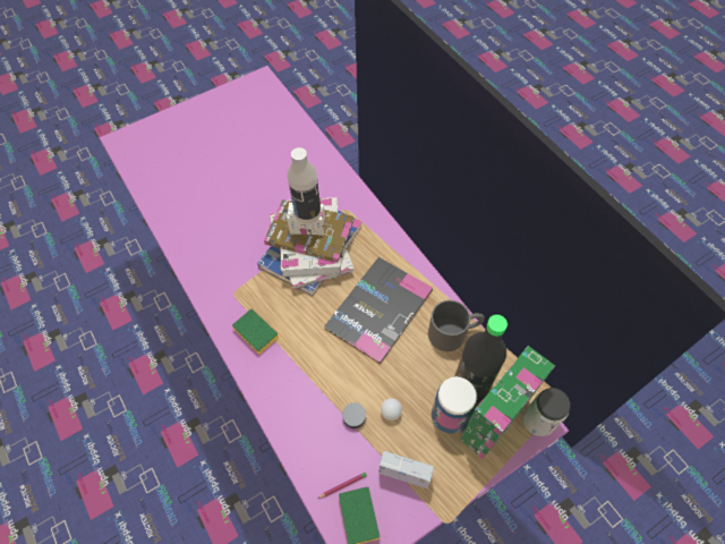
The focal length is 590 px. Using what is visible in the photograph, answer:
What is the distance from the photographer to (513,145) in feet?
4.643

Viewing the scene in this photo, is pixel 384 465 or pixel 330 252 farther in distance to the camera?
pixel 330 252

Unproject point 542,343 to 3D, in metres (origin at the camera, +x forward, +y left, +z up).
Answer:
(1.776, -0.541, -0.217)

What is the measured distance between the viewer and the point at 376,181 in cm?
230.3

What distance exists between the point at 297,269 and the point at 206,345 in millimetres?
990

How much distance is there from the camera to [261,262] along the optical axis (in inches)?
53.66

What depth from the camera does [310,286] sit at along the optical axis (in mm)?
1330

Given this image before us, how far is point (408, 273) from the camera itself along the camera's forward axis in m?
1.353

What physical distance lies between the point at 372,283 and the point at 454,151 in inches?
21.59

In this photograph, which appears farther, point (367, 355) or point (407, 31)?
point (407, 31)

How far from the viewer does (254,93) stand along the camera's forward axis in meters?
1.674

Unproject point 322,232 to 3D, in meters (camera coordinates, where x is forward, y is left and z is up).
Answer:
(1.317, 0.090, 0.087)

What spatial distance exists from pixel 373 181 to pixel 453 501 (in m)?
1.459

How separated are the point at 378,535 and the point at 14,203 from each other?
2.208 metres

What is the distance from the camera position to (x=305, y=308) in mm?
1325

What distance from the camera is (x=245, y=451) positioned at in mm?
1956
